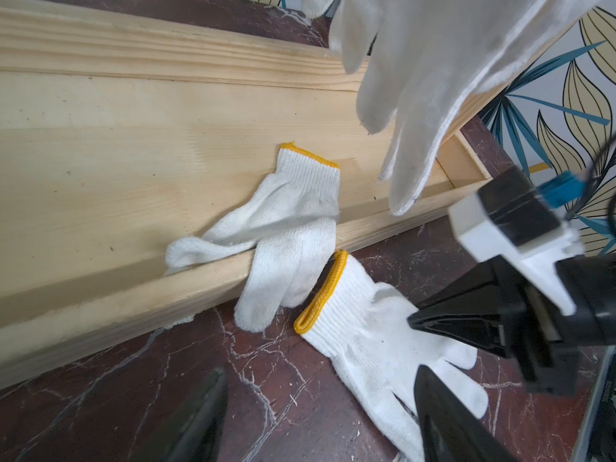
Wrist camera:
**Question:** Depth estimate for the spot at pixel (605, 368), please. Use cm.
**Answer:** 36.4

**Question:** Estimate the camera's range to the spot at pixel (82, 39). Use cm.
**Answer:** 21.3

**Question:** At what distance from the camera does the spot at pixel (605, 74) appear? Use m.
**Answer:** 0.454

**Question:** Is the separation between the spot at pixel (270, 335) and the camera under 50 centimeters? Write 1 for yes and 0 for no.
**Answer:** 1

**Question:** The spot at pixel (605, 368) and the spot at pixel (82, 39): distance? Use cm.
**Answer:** 72.5

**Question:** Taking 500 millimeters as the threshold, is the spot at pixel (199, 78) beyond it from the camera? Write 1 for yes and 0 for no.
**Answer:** 0

